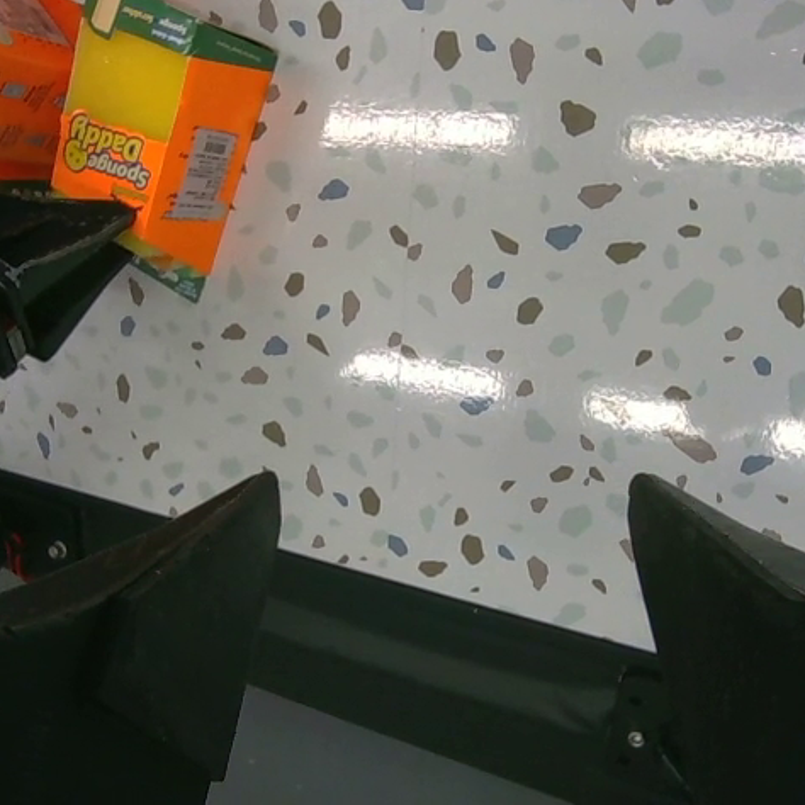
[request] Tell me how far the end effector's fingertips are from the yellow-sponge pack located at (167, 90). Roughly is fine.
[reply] 29cm.
